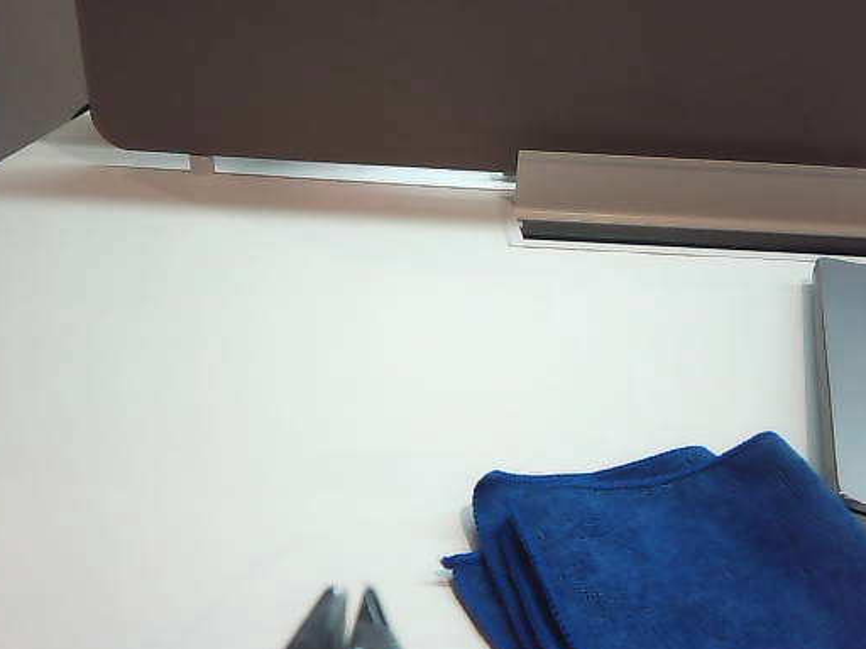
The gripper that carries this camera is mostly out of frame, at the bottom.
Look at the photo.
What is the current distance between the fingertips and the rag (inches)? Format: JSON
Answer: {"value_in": 10.0}
